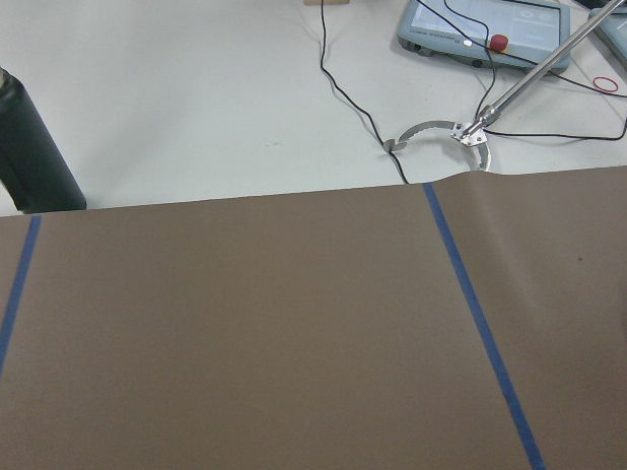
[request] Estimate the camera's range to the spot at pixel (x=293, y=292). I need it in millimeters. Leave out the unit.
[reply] 424
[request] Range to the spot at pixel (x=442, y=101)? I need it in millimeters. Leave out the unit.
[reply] 772
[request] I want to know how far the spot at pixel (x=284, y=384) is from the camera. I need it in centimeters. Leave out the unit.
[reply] 37.2
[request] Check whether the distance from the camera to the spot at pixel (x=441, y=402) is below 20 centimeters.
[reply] No.
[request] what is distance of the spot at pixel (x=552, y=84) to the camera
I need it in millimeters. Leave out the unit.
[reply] 808
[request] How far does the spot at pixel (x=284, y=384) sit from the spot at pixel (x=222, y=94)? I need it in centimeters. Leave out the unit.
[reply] 54.0
